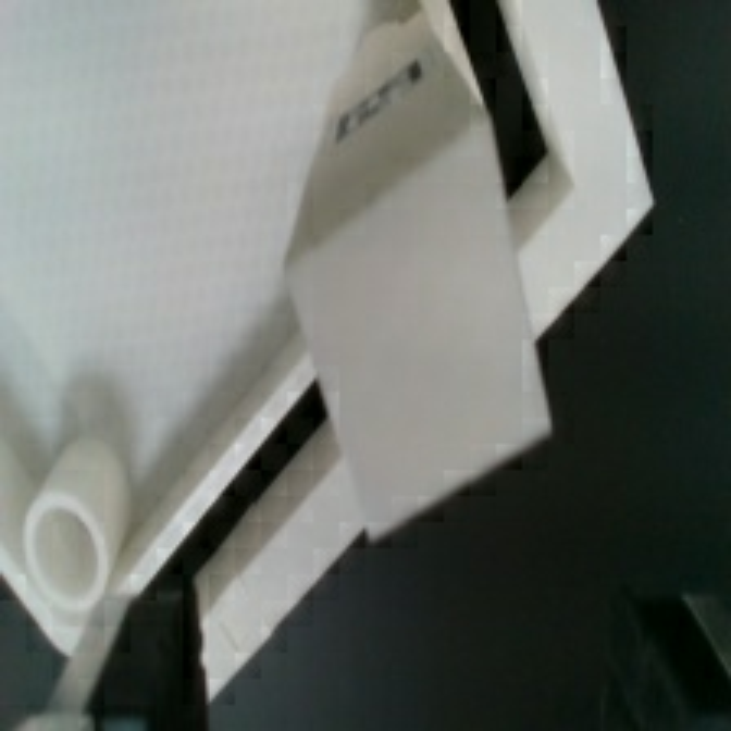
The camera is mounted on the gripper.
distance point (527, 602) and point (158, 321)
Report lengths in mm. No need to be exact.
182
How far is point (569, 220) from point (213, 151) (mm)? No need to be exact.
127
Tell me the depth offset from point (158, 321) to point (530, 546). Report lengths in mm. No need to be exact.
32
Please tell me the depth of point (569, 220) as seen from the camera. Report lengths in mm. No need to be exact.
172
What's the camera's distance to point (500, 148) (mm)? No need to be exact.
193
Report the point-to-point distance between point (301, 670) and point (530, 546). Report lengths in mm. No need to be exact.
116
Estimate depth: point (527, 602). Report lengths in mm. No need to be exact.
249
